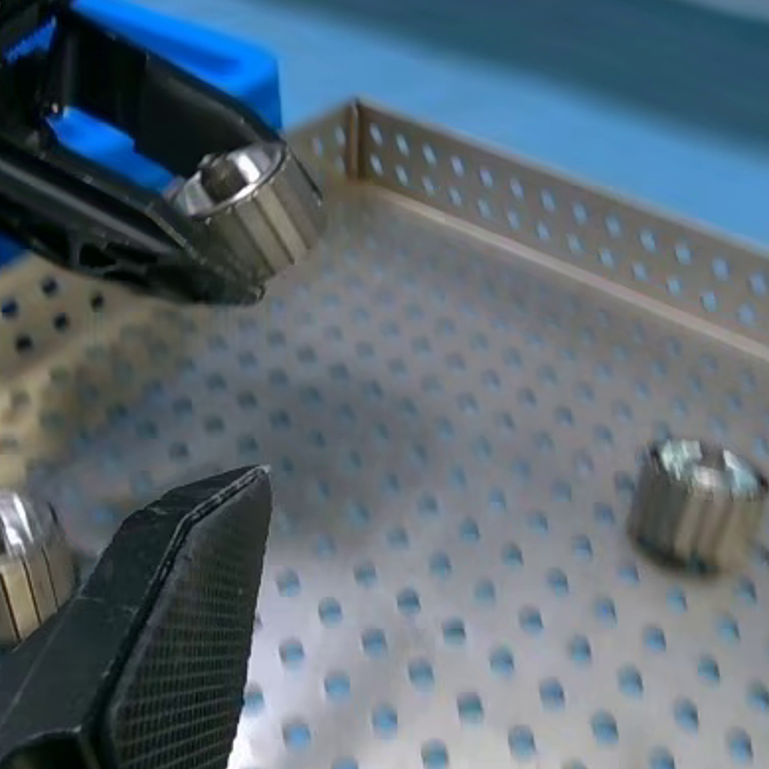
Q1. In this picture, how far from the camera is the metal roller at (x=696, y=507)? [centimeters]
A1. 21.0 cm.

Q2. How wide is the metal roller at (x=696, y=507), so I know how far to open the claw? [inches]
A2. 1.4 in.

